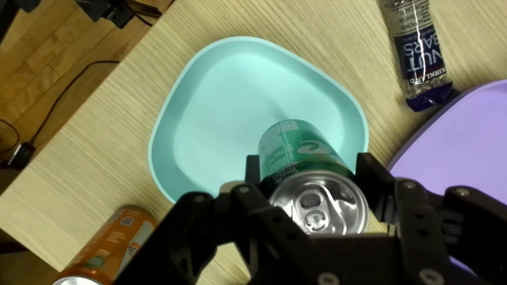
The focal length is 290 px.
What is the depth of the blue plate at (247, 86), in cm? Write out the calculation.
Physical span ≈ 18.3 cm
Edges: (153, 130), (348, 92)
Apparent span = sqrt((348 - 153)^2 + (130 - 92)^2) = 199 px
Distance from the camera = focal length * physical span / apparent span = 290 * 18.3 / 199 = 26.7 cm
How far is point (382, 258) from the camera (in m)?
0.088
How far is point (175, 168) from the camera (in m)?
0.308
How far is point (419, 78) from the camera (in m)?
0.259
